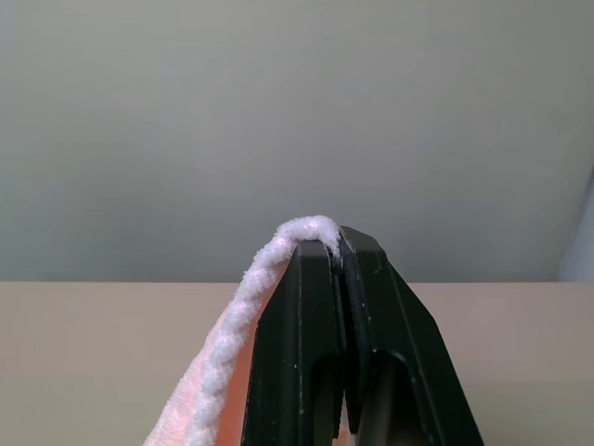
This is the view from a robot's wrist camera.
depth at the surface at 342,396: 6.4 centimetres.
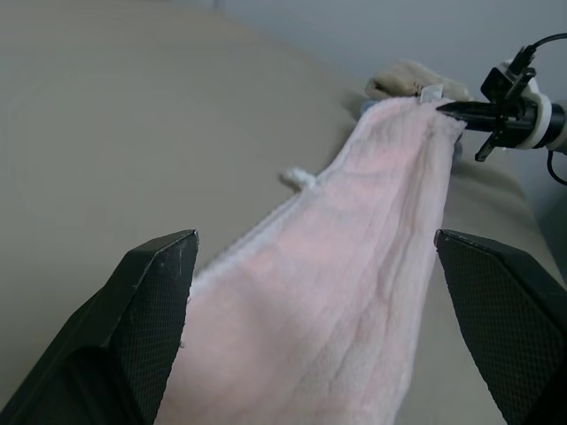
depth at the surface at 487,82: 42.2 centimetres.
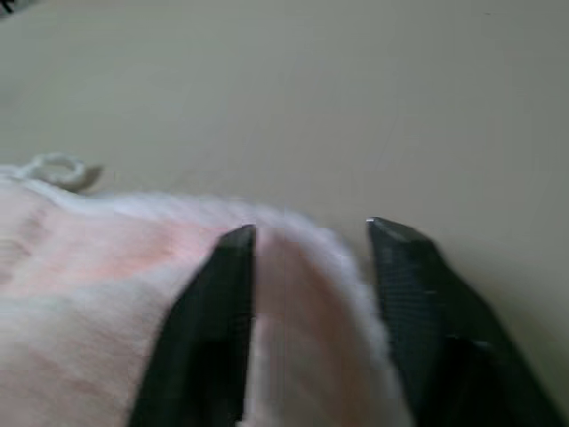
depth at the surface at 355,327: 9.0 centimetres.
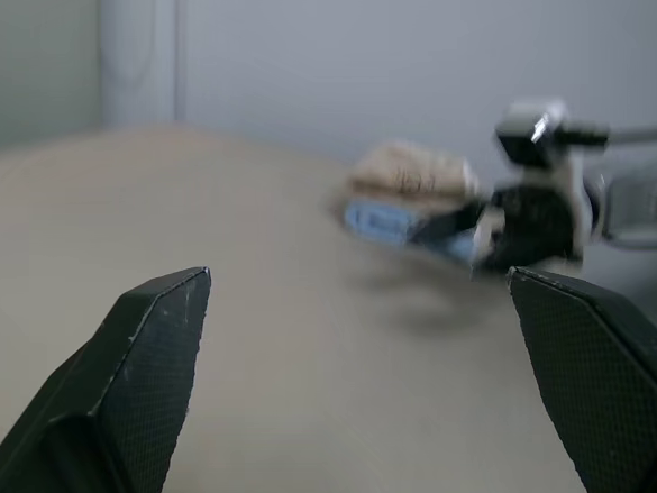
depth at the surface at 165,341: 7.4 centimetres.
